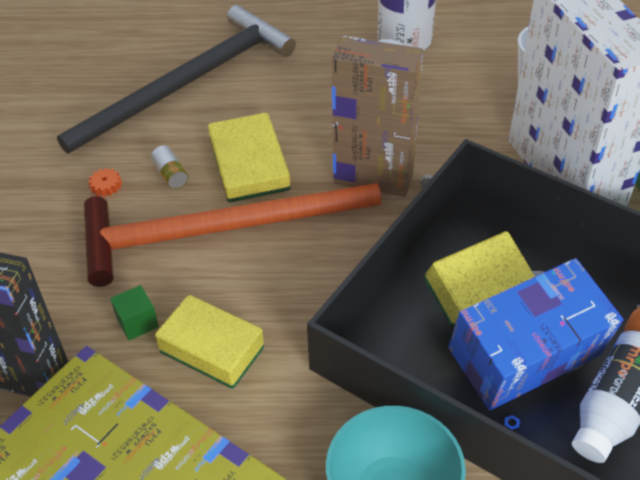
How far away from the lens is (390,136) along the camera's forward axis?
0.985 m

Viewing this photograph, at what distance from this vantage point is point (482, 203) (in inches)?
40.72

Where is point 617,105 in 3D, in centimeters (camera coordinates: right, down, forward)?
(28.6, -12.9, 88.1)

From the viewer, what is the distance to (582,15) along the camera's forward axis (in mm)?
905

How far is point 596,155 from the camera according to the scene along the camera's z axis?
3.040 feet

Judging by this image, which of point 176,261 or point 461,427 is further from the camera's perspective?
point 176,261

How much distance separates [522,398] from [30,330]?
1.489 feet

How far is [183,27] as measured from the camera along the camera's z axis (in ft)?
4.177

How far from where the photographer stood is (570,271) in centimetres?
83.2

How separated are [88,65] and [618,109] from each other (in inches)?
27.25

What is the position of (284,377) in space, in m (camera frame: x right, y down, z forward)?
(-0.034, 0.133, 0.890)

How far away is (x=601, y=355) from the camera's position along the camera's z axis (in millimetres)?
896

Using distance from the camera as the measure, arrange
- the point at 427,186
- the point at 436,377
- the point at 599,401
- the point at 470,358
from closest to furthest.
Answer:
the point at 599,401 < the point at 470,358 < the point at 436,377 < the point at 427,186

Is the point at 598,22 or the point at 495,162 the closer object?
the point at 598,22

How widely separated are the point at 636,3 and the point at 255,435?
84.3 centimetres

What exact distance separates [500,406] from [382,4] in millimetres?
568

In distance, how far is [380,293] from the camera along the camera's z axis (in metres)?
0.952
